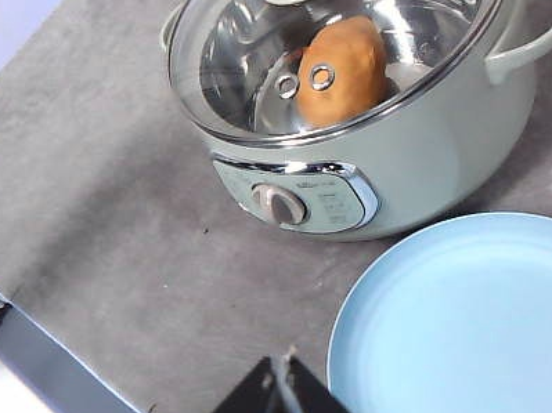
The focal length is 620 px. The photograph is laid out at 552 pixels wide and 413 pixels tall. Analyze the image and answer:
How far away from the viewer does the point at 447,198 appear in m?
0.419

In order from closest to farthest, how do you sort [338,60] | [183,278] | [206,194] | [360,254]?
[338,60], [360,254], [183,278], [206,194]

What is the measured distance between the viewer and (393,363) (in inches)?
16.06

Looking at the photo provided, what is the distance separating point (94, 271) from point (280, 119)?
0.230 meters

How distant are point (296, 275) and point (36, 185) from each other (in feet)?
1.155

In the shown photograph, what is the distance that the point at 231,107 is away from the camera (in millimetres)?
481

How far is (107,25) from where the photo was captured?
808 millimetres

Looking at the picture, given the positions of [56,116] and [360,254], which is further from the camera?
[56,116]

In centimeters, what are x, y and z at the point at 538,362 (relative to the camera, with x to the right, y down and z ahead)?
(15.9, 9.5, 37.2)

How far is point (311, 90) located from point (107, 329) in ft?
0.886

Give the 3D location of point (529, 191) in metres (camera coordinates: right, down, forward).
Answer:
(0.178, -0.010, 0.442)

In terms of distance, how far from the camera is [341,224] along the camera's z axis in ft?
1.371

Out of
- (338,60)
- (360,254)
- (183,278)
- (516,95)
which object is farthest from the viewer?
(183,278)

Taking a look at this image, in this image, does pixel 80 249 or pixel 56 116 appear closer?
pixel 80 249

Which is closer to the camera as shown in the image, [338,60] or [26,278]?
[338,60]

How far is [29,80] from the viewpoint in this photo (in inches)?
32.09

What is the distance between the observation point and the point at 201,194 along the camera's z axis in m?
0.577

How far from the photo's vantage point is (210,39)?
0.488m

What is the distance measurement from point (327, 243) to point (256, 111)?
0.121m

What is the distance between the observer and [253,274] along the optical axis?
50.3 centimetres

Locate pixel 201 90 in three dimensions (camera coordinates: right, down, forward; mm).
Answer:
(-54, -84, 460)

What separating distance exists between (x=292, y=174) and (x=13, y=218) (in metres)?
0.407

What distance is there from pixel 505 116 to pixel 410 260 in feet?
0.370
